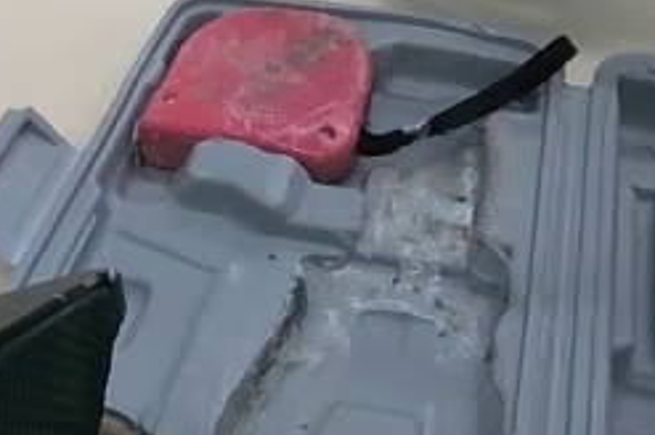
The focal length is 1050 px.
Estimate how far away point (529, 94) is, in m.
0.30
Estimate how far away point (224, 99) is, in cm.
29.2
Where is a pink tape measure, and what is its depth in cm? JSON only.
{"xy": [245, 86], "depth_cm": 29.6}
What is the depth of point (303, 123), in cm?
28.7
